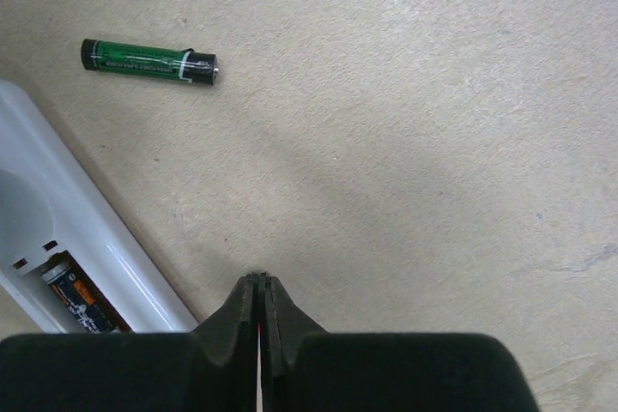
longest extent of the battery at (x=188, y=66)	1.7 inches
